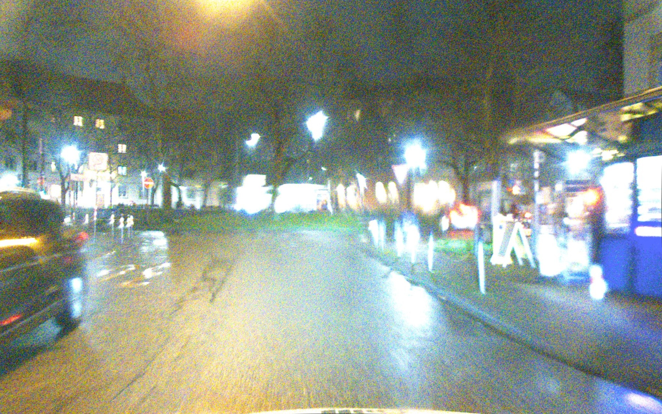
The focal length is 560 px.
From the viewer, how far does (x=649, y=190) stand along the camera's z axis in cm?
873

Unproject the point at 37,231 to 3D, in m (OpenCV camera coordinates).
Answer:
(-2.72, 0.24, 5.06)

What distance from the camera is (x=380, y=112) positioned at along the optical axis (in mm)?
19603

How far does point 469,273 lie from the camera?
437 inches

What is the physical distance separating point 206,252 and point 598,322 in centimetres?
1290

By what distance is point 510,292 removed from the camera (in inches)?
356

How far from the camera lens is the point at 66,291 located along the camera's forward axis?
6.71 meters

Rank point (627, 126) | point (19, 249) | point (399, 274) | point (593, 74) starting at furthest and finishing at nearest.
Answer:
point (593, 74) → point (399, 274) → point (627, 126) → point (19, 249)

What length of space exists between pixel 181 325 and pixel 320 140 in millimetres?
28404

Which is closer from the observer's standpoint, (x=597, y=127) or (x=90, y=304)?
(x=90, y=304)

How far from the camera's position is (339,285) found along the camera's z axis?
33.5 ft

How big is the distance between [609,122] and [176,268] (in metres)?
9.31

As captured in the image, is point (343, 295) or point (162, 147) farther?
point (162, 147)

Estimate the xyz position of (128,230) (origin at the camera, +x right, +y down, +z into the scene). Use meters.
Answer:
(-7.62, 0.94, 20.35)

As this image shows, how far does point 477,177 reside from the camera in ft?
49.4

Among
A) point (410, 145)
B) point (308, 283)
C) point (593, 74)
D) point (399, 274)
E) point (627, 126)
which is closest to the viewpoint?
point (627, 126)

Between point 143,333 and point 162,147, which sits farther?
point 162,147

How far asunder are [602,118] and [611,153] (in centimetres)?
56

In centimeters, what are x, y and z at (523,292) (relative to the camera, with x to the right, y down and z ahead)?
(302, 137, 901)

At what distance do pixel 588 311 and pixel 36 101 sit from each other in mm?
24174

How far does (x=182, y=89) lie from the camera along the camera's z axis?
32251 mm

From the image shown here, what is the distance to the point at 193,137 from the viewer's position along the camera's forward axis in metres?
35.2

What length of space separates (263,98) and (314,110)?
3.41m
